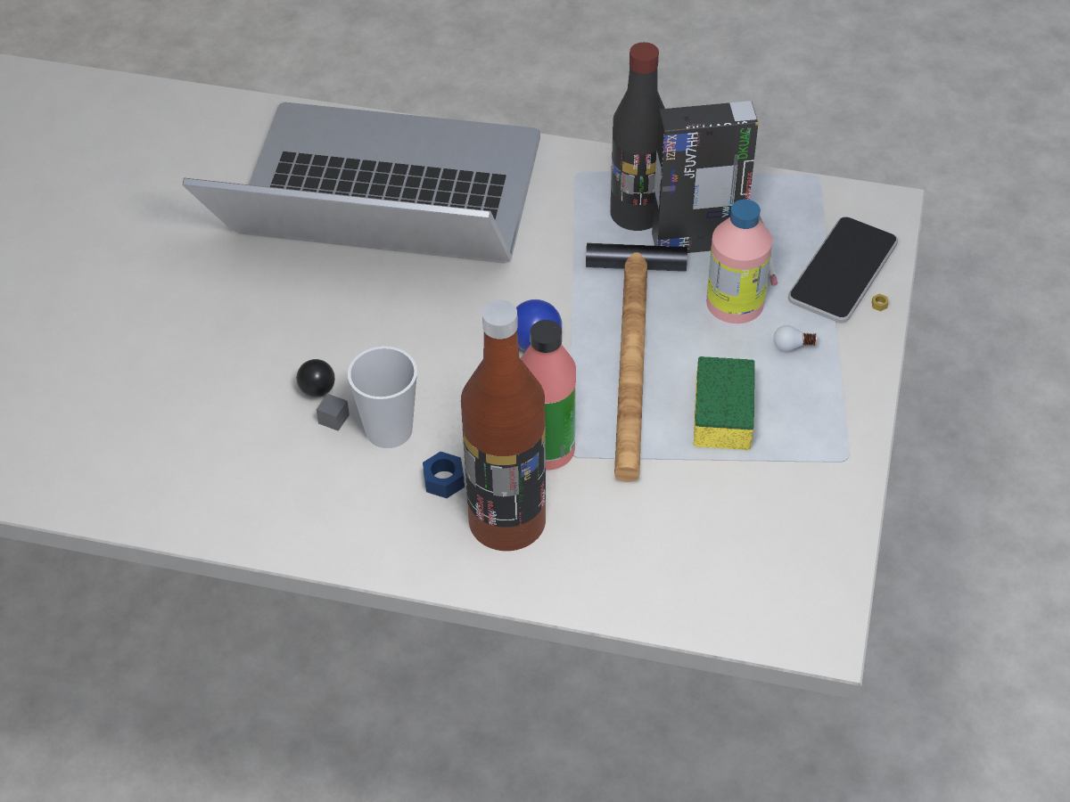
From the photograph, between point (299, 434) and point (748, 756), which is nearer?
point (299, 434)

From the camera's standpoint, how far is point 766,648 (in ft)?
5.458

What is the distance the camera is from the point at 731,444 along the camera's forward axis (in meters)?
1.802

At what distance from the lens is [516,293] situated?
195.2 cm

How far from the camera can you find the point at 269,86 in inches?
123.18

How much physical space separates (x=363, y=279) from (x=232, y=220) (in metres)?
0.156

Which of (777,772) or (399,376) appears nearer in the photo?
(399,376)

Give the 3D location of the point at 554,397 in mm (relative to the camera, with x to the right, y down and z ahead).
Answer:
(18, -3, 1710)

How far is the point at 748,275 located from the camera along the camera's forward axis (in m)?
1.862

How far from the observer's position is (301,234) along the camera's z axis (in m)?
1.980

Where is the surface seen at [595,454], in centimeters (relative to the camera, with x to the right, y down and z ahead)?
(6.1, 5.3, 180.8)

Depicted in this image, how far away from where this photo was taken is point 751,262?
1847 mm

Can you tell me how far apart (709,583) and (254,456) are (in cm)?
47.6

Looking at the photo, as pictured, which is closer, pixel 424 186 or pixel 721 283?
pixel 721 283

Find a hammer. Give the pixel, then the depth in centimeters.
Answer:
(632,337), 187.4 centimeters

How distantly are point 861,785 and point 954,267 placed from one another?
3.068 feet

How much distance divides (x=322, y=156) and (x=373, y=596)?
0.601 meters

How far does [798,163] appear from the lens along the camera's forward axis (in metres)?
2.993

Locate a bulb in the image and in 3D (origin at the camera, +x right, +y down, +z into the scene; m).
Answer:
[792, 338], at (0.269, -0.066, 1.874)
